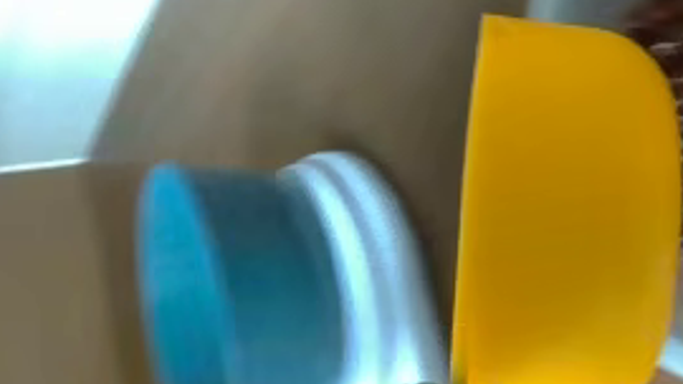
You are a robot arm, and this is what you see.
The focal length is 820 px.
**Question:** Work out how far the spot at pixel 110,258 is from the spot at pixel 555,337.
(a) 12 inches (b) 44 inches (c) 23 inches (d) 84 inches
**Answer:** b

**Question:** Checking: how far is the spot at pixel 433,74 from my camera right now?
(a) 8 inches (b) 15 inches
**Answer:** b

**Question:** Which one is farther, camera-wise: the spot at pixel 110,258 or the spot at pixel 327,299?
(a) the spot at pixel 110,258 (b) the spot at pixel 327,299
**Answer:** a

